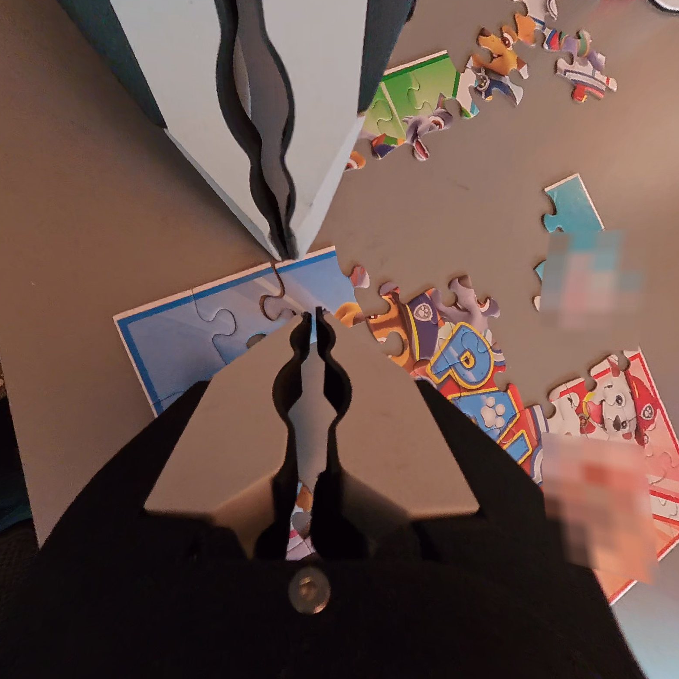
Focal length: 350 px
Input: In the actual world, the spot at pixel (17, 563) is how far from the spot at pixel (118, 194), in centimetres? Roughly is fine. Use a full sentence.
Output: Measured in 3D, the distance from the spot at pixel (17, 563) to the spot at pixel (118, 194) is 20 cm.
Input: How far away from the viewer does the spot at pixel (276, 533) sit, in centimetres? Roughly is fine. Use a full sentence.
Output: Along the camera's viewing axis, the spot at pixel (276, 533) is 14 cm out.
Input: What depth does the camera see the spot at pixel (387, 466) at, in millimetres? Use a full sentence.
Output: Looking through the camera, the spot at pixel (387, 466) is about 72 mm away.
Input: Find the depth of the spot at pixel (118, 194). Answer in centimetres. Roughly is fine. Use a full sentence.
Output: The spot at pixel (118, 194) is at a depth of 14 cm.
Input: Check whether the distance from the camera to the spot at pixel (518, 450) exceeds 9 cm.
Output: yep
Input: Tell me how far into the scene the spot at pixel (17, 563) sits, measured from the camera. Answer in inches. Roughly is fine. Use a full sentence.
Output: The spot at pixel (17, 563) is at a depth of 7 in.
